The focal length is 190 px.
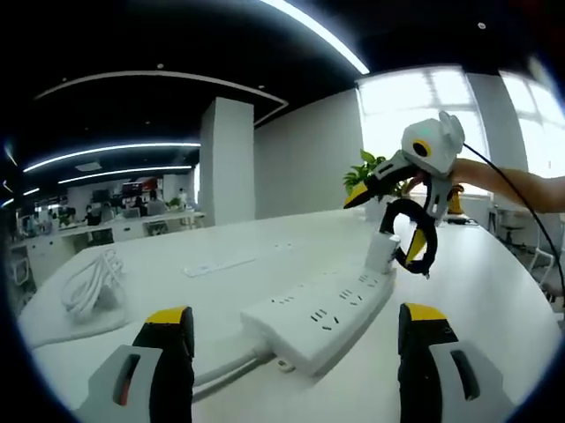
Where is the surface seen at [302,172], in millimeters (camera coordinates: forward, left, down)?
(2963, -179, -823)

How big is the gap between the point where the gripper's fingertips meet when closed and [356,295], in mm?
90

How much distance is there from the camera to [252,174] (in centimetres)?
285.8

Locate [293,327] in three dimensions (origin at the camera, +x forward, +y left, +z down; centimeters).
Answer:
(13.1, -0.2, 8.2)

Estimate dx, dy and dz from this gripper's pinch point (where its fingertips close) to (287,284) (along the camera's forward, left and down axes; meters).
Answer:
(0.141, 0.003, 0.040)

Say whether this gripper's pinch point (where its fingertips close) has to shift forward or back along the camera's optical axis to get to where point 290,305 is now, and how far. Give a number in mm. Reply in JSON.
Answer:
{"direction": "forward", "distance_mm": 36}

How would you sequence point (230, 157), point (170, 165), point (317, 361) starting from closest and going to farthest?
point (317, 361)
point (230, 157)
point (170, 165)

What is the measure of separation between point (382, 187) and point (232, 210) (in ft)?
8.67

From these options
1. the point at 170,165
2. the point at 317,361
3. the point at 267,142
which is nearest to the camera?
the point at 317,361

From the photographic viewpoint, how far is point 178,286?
9.66 inches

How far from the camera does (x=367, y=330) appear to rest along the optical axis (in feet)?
0.49

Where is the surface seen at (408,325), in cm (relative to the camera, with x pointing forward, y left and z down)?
(6.6, -5.6, 4.9)

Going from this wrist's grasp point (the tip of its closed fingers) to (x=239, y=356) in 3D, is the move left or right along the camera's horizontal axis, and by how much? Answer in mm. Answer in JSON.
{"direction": "left", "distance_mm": 39}

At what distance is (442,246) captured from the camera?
1.187 feet

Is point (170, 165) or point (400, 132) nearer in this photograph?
point (400, 132)

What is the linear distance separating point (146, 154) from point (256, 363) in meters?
5.79

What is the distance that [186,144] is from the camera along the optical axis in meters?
3.92

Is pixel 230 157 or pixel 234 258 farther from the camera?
pixel 230 157

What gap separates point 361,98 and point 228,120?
6.660 ft

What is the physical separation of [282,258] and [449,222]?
2.850 ft

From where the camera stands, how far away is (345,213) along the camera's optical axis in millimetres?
1193

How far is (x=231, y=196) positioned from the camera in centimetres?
265.7

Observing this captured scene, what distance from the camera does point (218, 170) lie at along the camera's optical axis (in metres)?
2.47

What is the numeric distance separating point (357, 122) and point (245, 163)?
178.5cm

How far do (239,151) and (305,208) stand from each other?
139.8 centimetres

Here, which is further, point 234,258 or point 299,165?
point 299,165

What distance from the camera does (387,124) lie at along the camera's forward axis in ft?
6.58
